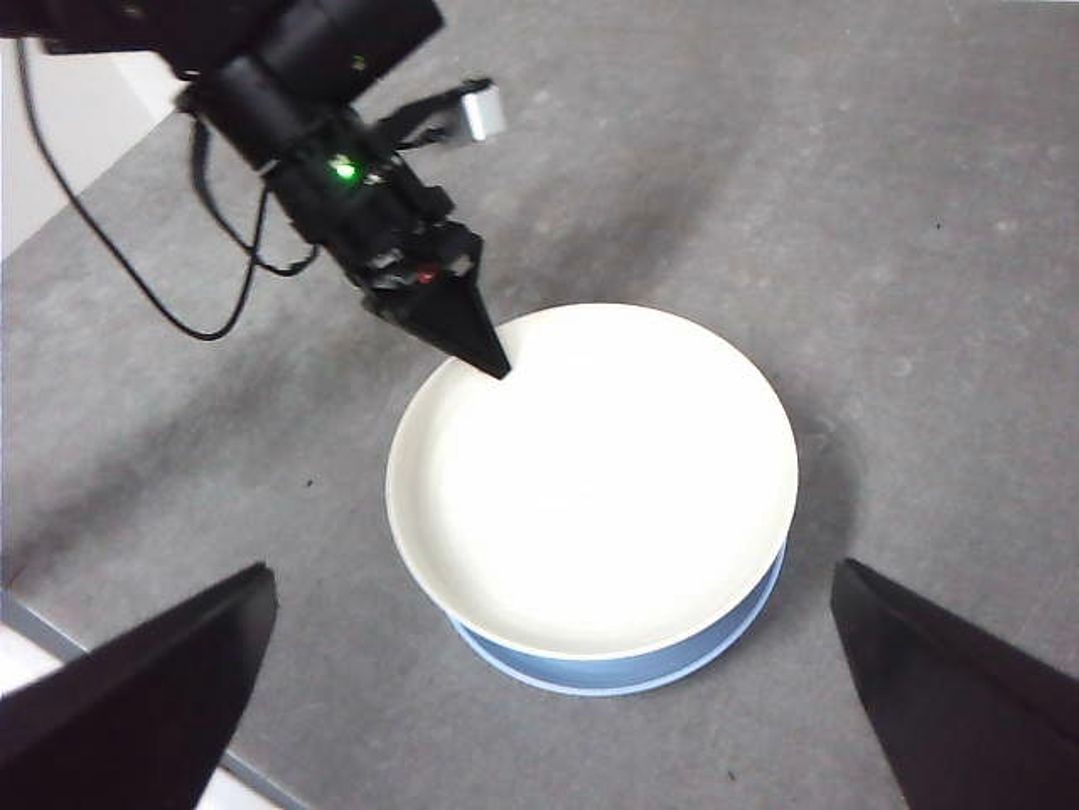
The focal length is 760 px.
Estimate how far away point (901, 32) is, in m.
0.65
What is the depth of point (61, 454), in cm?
57.1
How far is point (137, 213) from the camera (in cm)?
74.0
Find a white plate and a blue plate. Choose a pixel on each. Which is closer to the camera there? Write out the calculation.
White plate: at (599, 483), depth ≈ 39.3 cm
Blue plate: at (673, 664), depth ≈ 35.6 cm
Comparison: 35.6 < 39.3
Closer: blue plate
